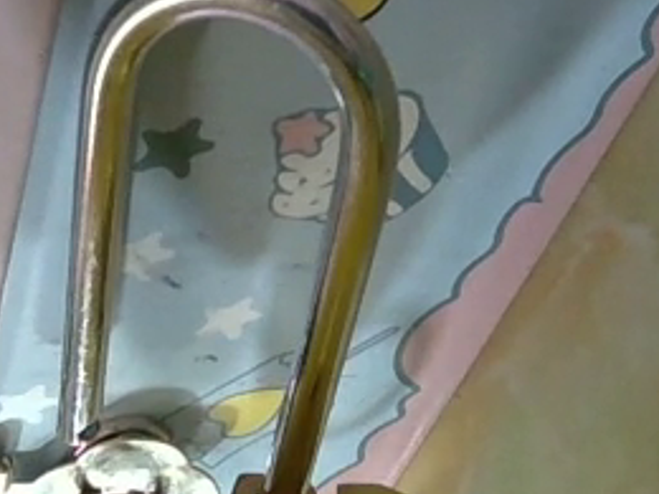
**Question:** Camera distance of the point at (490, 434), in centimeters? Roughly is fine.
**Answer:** ~12 cm.

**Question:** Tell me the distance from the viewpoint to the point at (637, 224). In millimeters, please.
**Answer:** ~101 mm.

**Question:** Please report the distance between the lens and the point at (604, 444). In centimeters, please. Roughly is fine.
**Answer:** ~11 cm.

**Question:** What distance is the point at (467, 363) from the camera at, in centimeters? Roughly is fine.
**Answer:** ~12 cm.

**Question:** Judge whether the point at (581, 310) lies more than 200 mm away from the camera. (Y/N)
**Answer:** N.

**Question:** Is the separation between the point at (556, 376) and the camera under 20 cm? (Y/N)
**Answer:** Y.

